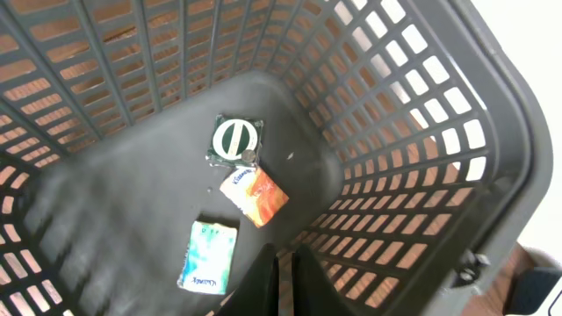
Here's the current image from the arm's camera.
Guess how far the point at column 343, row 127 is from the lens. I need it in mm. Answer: Approx. 391 millimetres.
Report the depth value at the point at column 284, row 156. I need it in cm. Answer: Approx. 41.0 centimetres.
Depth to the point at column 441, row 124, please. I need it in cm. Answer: Approx. 28.2 centimetres.
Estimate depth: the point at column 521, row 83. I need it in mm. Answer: Approx. 226 millimetres.
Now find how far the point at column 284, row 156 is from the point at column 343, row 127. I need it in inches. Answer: Approx. 3.6 inches.
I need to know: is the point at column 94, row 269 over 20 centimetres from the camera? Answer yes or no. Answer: Yes.
